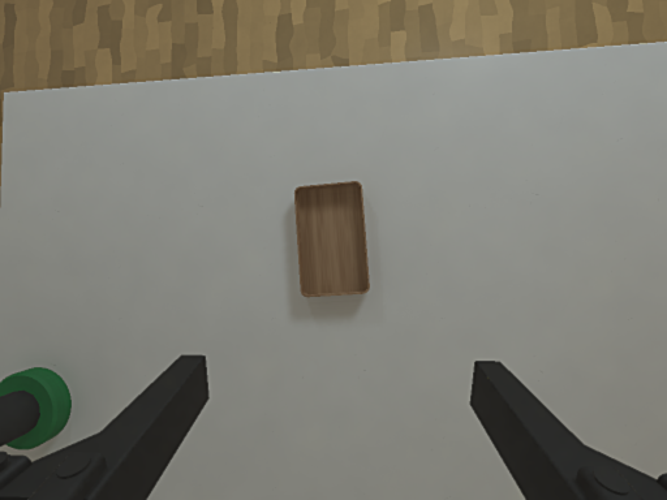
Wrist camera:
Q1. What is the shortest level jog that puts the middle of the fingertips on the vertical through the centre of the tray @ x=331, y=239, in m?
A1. 0.068

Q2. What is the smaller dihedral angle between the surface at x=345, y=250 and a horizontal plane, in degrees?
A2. 0

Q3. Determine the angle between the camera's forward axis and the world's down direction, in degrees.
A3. 6

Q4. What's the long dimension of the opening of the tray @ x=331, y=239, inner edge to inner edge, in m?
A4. 0.120

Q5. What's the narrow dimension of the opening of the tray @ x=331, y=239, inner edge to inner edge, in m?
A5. 0.072

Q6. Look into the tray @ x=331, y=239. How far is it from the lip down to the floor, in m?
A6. 0.014

